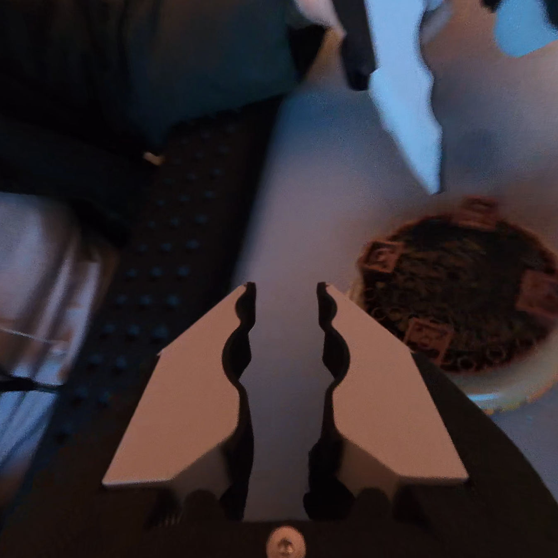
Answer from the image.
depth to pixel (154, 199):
27.5 cm
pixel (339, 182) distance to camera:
24.2 cm
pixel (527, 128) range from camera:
20.7 cm
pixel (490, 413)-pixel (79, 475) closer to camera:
pixel (79, 475)
